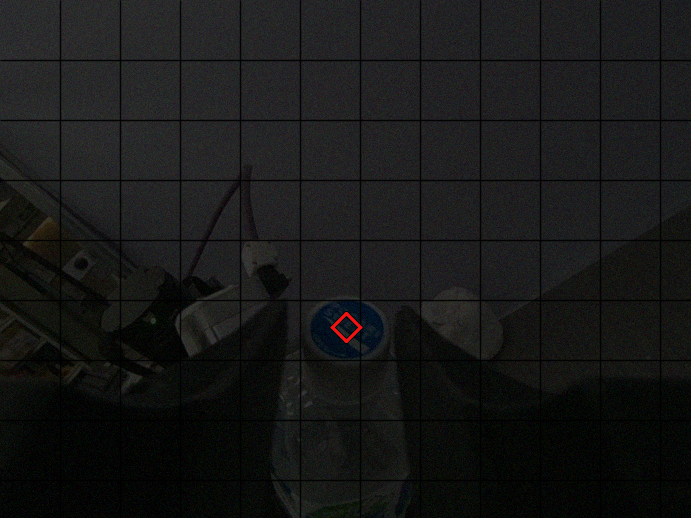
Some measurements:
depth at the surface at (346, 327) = 13 cm
